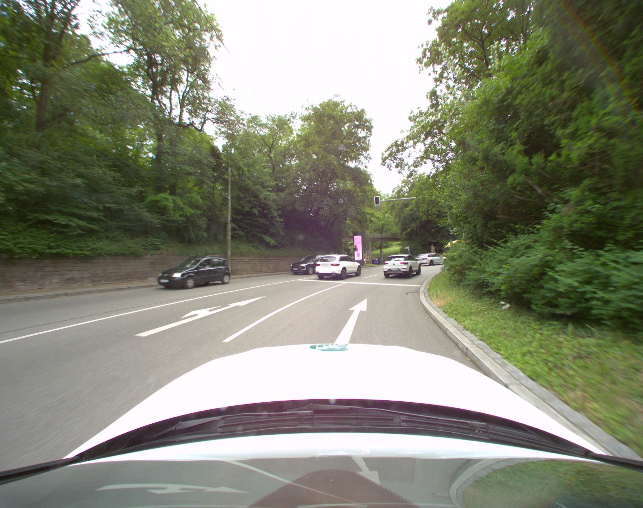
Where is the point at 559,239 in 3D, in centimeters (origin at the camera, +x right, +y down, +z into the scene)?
(357, -20, 368)

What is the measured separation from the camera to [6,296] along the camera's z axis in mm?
7790

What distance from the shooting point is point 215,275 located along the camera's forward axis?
1250 cm

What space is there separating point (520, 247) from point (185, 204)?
18.6 m

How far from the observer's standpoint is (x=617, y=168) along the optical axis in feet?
9.54

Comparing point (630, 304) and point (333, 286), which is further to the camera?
point (333, 286)

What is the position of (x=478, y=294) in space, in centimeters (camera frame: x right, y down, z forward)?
(390, 105, 616)

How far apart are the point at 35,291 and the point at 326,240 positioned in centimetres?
2809

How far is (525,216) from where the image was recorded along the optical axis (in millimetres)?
4867

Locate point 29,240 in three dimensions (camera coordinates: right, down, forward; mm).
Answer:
(-12488, -478, 10139)

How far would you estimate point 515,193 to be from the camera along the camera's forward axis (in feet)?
15.1

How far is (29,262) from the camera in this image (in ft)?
33.7

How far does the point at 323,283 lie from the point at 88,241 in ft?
40.6

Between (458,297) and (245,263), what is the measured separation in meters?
18.9

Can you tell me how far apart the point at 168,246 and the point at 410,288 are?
15869mm

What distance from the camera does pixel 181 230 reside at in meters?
17.3

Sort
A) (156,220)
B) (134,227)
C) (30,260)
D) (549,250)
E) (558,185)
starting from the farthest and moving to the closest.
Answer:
(156,220), (134,227), (30,260), (558,185), (549,250)

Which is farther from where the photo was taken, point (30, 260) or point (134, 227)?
point (134, 227)

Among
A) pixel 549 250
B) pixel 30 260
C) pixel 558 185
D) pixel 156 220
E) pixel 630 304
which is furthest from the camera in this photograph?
pixel 156 220

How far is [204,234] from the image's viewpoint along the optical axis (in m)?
17.8

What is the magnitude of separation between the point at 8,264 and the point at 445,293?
16764 mm

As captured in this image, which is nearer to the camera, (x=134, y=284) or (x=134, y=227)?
(x=134, y=284)

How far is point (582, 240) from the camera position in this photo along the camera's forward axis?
12.5 feet
